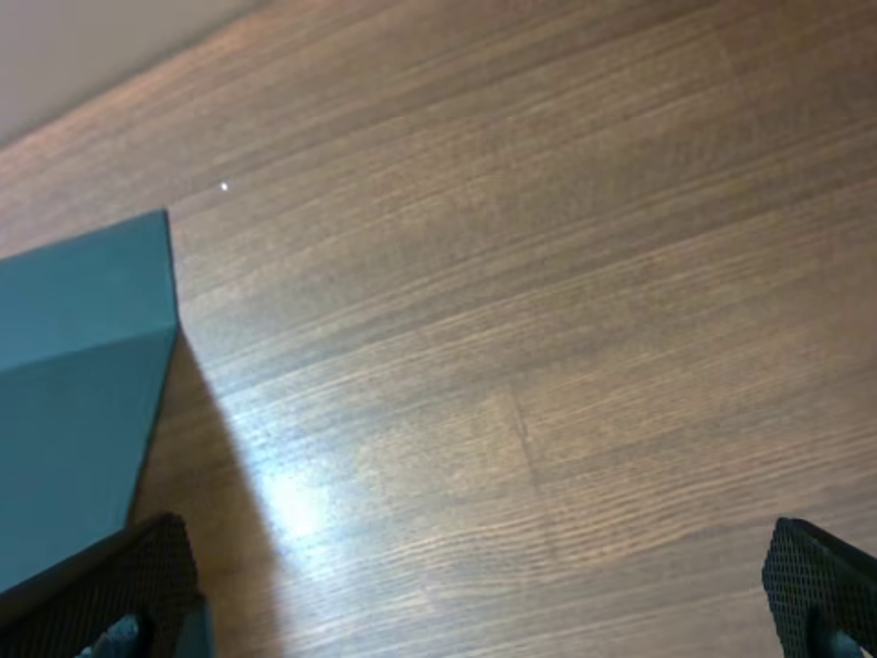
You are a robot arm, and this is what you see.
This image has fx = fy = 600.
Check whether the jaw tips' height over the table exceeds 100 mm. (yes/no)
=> yes
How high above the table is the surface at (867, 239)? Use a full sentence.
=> The surface at (867, 239) is 0 mm above the table.
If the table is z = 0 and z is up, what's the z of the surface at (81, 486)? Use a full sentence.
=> Measured up from the table, the surface at (81, 486) is at 23 mm.
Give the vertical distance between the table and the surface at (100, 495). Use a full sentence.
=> Relative to the table, the height of the surface at (100, 495) is 27 mm.
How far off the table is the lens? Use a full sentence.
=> The lens's height over the table is 315 mm.
